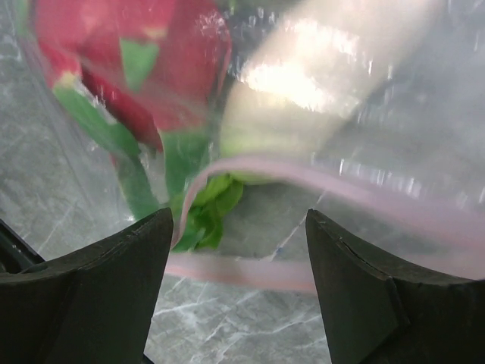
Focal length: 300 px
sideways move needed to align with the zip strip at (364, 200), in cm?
7.6 cm to the right.

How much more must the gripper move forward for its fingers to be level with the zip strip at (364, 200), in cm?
2.6 cm.

